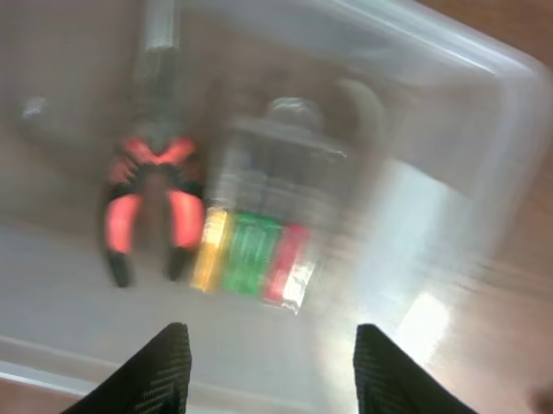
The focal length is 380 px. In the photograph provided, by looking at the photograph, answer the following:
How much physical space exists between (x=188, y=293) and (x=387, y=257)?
0.461 feet

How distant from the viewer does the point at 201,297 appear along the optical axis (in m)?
0.263

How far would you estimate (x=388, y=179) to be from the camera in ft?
0.786

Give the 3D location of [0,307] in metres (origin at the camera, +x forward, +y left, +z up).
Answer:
(0.260, 0.197, -0.072)

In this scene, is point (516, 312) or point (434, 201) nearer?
point (434, 201)

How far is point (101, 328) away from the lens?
0.269 meters

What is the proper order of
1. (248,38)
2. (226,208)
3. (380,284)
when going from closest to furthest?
(248,38)
(226,208)
(380,284)

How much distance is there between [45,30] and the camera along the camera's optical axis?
0.670ft

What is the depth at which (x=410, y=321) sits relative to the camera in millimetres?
275

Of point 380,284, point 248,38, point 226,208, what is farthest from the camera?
point 380,284

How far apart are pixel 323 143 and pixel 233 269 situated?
99 mm

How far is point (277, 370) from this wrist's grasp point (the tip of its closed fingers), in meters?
0.212

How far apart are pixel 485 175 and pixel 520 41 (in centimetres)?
7.9

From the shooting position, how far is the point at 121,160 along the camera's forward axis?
19.8 cm

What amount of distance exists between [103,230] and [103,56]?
99mm

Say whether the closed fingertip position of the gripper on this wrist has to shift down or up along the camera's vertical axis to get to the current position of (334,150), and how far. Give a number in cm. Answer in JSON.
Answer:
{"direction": "up", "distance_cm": 7.0}

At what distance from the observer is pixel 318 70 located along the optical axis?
0.217 metres

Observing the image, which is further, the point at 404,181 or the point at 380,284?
the point at 380,284

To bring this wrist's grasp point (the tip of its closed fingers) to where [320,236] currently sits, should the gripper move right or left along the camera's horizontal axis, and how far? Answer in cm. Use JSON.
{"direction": "right", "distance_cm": 3.1}

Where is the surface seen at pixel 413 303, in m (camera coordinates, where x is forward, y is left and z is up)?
(0.270, -0.098, -0.069)

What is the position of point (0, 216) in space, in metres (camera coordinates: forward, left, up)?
(0.239, 0.180, -0.006)

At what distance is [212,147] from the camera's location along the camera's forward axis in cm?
22.9

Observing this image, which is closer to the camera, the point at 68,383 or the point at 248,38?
the point at 248,38

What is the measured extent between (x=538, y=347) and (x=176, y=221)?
28.5 cm

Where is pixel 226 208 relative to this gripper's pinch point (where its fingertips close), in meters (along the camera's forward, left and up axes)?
(0.138, 0.029, 0.033)

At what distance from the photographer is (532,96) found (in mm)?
225

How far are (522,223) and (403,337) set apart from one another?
0.115 m
